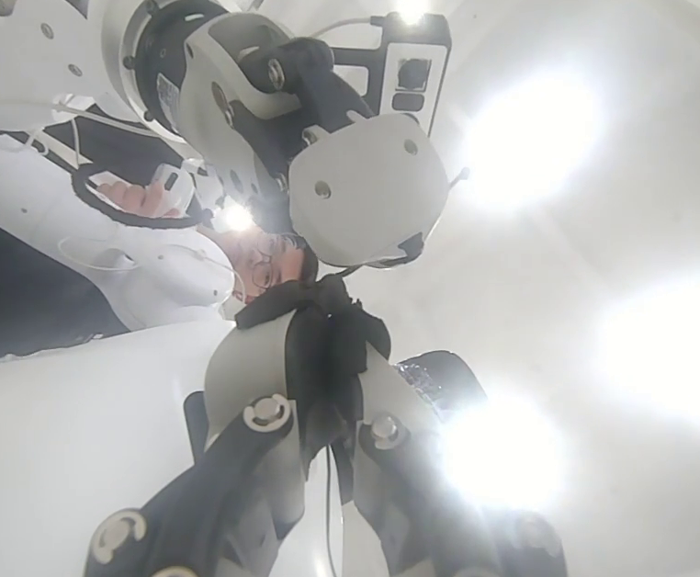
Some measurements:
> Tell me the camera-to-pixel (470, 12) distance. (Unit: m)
5.64 meters.
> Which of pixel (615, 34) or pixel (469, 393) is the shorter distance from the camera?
Pixel (469, 393).
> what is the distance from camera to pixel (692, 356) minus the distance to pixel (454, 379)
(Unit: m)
3.73 meters.
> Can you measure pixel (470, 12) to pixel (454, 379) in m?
6.37 meters.
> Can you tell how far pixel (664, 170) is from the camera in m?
4.45 meters.
